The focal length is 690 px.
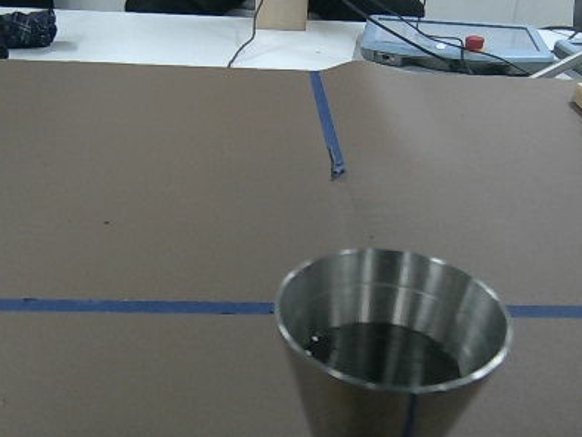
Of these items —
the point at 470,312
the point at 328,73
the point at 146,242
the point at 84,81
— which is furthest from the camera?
the point at 328,73

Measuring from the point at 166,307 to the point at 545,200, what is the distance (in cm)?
26.7

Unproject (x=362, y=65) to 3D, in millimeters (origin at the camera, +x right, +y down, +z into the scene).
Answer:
(71, -152, 687)

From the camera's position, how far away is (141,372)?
289 mm

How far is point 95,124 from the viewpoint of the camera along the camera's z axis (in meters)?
0.532

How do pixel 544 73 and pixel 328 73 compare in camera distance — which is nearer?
pixel 328 73

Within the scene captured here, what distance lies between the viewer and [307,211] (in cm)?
42.5

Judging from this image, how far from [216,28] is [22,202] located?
88.7 cm

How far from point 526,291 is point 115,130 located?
32.3 centimetres

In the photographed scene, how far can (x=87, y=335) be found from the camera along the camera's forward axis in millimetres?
309

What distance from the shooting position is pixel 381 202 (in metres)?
0.440

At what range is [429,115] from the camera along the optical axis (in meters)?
0.586

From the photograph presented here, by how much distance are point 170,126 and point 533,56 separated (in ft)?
2.343

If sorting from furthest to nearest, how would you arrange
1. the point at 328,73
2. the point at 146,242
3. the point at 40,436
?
1. the point at 328,73
2. the point at 146,242
3. the point at 40,436

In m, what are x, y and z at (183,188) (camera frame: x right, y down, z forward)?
(-0.069, -0.020, 0.445)

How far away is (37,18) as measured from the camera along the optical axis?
3.436 ft

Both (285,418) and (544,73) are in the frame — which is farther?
(544,73)

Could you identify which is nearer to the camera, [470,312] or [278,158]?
[470,312]

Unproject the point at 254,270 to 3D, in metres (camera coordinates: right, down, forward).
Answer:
(-0.019, 0.028, 0.363)

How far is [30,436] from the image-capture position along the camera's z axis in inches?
10.08

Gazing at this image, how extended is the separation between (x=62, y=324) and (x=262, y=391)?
10.1 centimetres

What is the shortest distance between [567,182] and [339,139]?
16.8 cm

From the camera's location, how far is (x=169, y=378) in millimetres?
287
